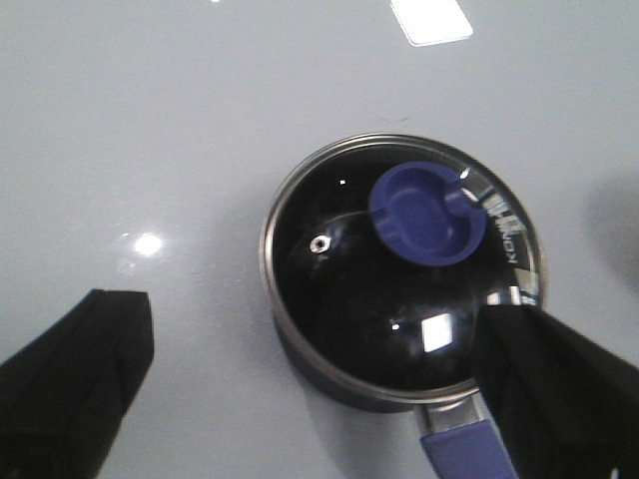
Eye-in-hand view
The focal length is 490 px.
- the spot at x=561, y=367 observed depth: 9.2 centimetres
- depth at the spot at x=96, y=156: 41.7 centimetres
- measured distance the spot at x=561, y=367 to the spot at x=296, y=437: 26.7 centimetres
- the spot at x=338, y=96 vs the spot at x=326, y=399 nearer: the spot at x=326, y=399
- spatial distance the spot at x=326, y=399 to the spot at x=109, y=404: 26.9 centimetres
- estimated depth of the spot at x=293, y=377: 34.3 centimetres
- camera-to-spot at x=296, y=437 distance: 32.4 centimetres
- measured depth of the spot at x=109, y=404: 8.7 centimetres
